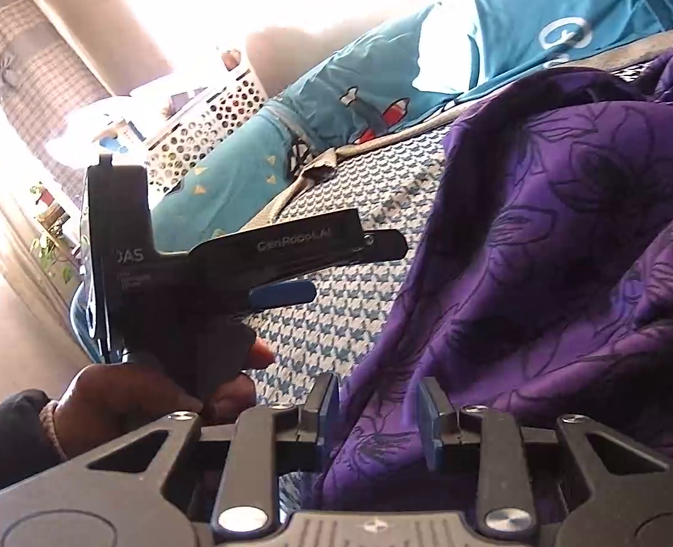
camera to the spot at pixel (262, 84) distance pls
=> 1.009 metres
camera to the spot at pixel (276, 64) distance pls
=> 0.957 metres
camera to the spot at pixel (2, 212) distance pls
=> 2.124 metres
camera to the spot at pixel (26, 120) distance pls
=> 1.323 metres
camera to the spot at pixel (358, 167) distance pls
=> 0.722 metres
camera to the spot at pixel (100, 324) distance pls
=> 0.197 metres
